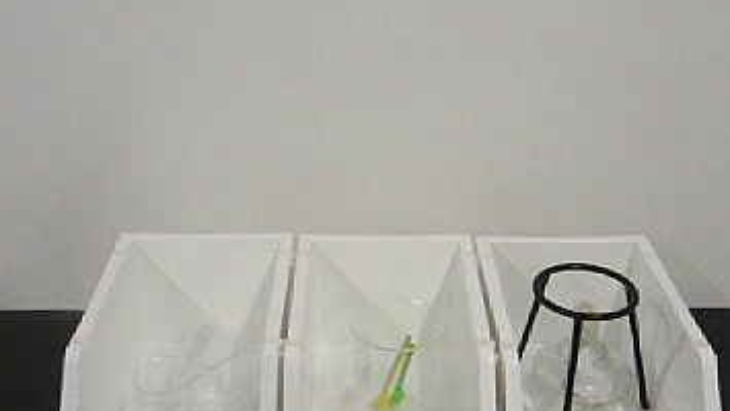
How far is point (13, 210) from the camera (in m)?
0.960
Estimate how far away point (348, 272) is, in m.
0.906
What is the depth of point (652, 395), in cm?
83.9
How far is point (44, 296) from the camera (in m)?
0.994
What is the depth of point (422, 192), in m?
0.954
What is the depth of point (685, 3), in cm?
88.2
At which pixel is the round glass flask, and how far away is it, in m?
(595, 405), 0.837 m
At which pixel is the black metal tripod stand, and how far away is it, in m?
(539, 288), 0.897 m
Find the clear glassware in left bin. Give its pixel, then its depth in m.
(173, 391), 0.857 m
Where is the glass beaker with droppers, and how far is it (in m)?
(391, 346), 0.922 m
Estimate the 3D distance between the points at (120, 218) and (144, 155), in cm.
7.2
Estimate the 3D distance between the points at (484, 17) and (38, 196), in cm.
44.7
